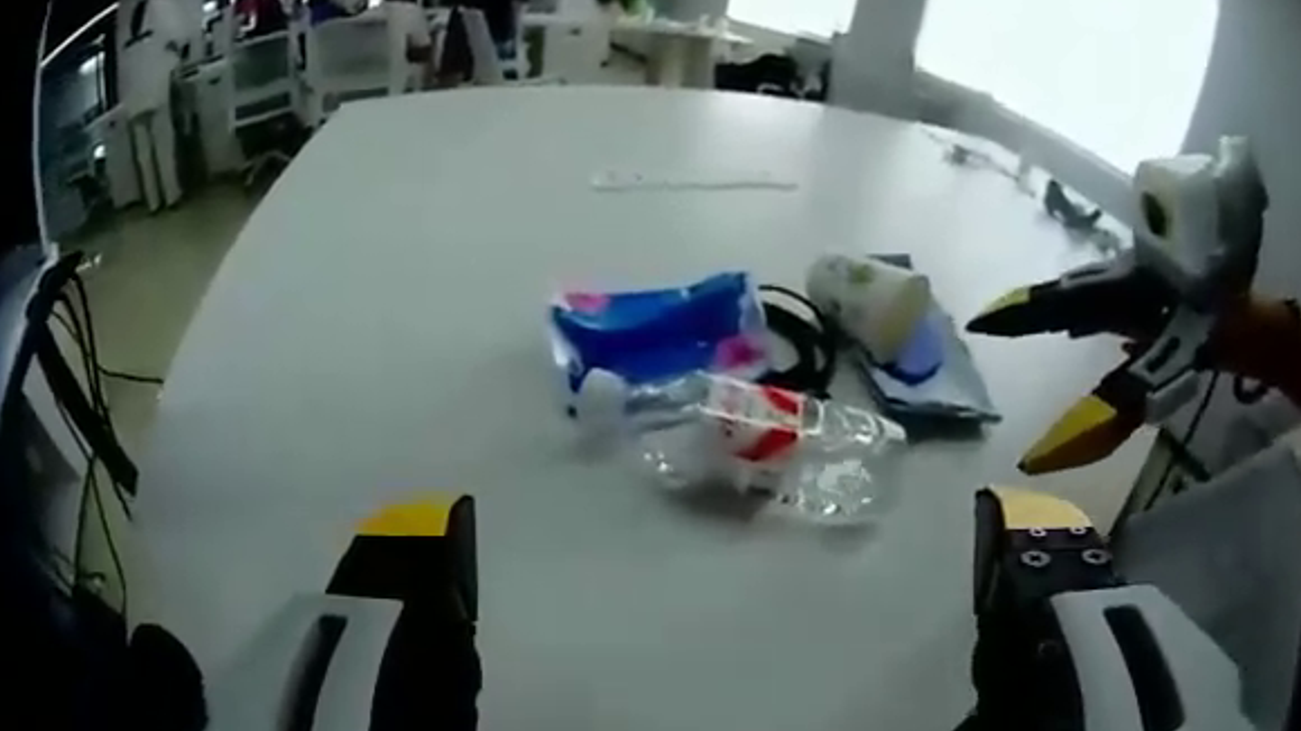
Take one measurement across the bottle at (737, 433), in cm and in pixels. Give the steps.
Actual span ≈ 5.4 cm
Edge pixels: (726, 484), (750, 381)
Span in the image = √((750 - 726)² + (484 - 381)²) = 106 px
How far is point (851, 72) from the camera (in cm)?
145.8
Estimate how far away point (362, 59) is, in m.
1.652
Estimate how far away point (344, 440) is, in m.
0.209
